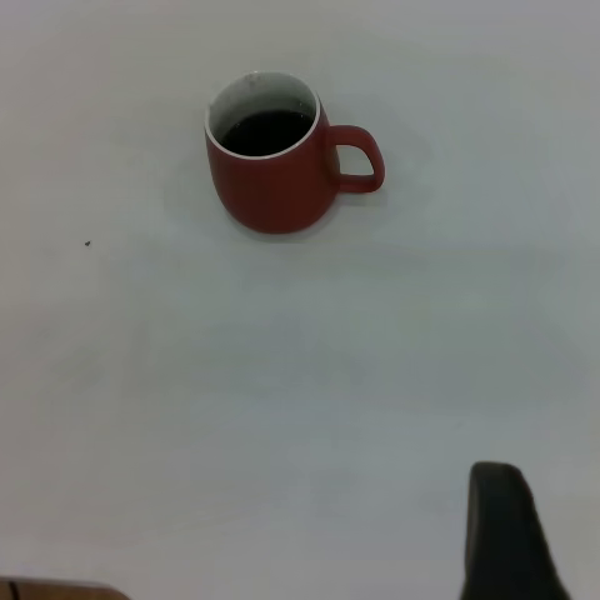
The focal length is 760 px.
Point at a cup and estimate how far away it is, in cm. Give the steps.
Location: (276, 156)
Endpoints: (246, 75), (322, 215)
Size in the image = √((322 - 246)² + (215 - 75)²) = 159 px
Actual size ≈ 11.2 cm
Depth = focal length × actual size / size in the image = 760 × 11.2 / 159 = 53.5 cm
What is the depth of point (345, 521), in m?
0.465
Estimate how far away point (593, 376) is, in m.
0.505
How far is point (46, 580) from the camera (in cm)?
45.6
